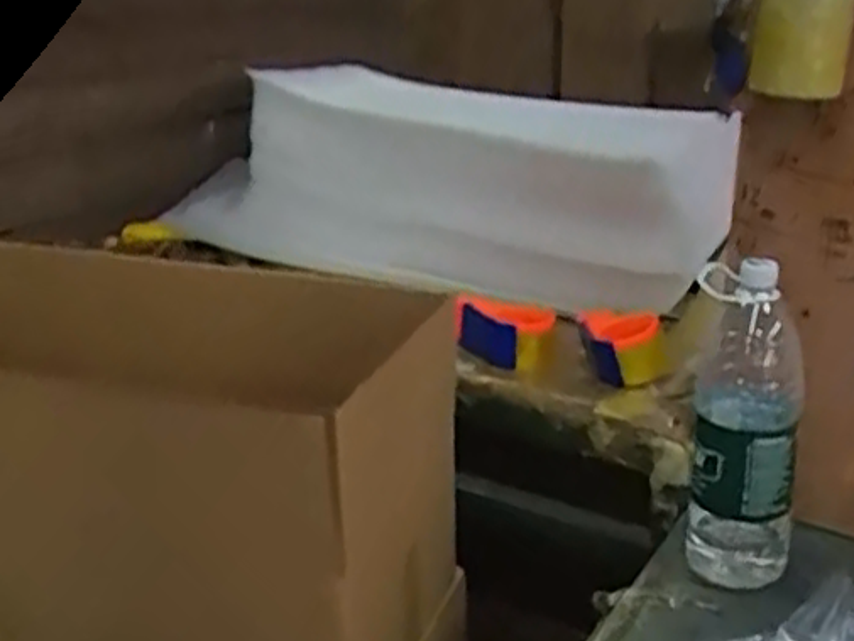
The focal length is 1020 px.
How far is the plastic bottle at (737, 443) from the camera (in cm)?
99.0
